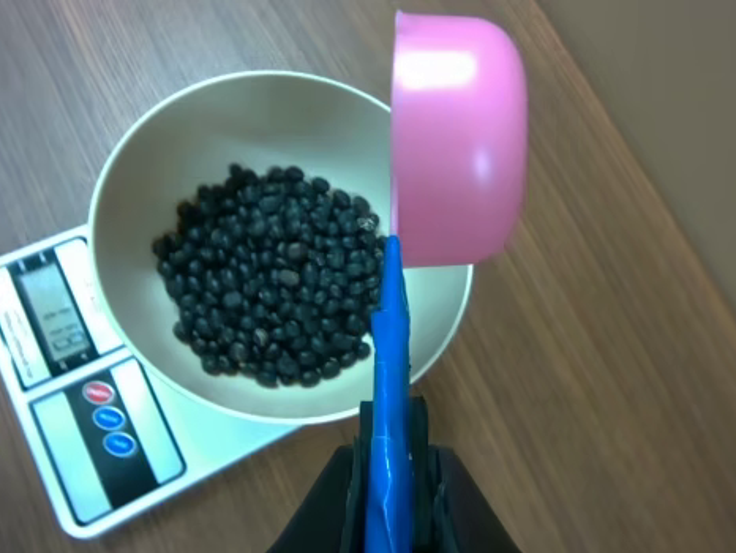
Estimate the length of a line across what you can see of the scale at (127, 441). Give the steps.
True size ~ 15.4 cm
Edges: (49, 238), (185, 488)
Size in pixels = sqrt((185 - 49)**2 + (488 - 238)**2) = 285 px
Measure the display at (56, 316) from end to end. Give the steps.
True size ~ 5.0 cm
Edges: (38, 269), (72, 355)
Size in pixels = sqrt((72 - 38)**2 + (355 - 269)**2) = 92 px
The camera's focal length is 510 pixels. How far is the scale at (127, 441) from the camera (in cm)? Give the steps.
Depth = focal length * true size / size in pixels = 510 * 15.4 / 285 = 27.6 cm
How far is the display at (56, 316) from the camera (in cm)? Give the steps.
Depth = focal length * true size / size in pixels = 510 * 5.0 / 92 = 27.7 cm
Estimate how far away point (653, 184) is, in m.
0.435
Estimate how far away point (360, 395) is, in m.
0.238
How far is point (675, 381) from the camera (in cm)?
38.2
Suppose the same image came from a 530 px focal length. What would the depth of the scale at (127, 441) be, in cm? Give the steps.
Depth = focal length * true size / size in pixels = 530 * 15.4 / 285 = 28.6 cm
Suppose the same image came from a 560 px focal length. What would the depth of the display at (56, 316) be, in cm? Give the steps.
Depth = focal length * true size / size in pixels = 560 * 5.0 / 92 = 30.4 cm
